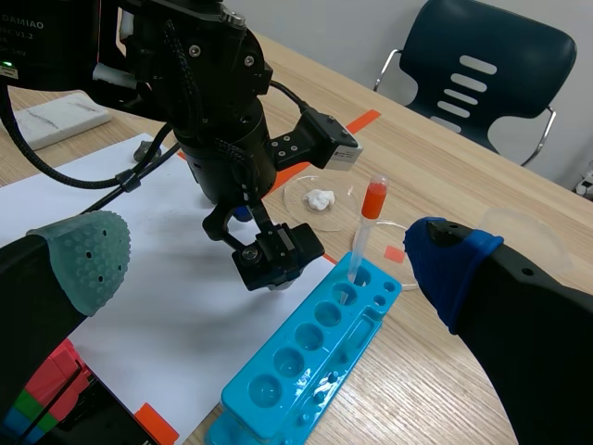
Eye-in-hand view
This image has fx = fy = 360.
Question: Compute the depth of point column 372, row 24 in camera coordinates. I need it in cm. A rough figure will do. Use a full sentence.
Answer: The distance between the camera and point column 372, row 24 comes out to 155 cm.

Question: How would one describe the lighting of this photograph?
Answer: Bright and fairly even

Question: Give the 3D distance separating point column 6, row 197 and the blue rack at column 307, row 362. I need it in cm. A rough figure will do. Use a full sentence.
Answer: The actual distance between point column 6, row 197 and the blue rack at column 307, row 362 is close to 34 cm.

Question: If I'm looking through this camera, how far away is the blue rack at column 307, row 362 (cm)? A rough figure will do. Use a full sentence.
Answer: From the lens, the blue rack at column 307, row 362 is about 22 cm away.

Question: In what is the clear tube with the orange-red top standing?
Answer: In the blue rack

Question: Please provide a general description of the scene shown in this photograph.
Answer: A black robotic arm reaches over a wooden table that holds sheets of white paper, a blue rack with round holes, and clear round dishes. A tube with an orange-red top stands in the rack, and the camera's own gripper fingers, one with a teal tip and one with a blue tip, appear at the sides. A dark chair stands beyond the table.

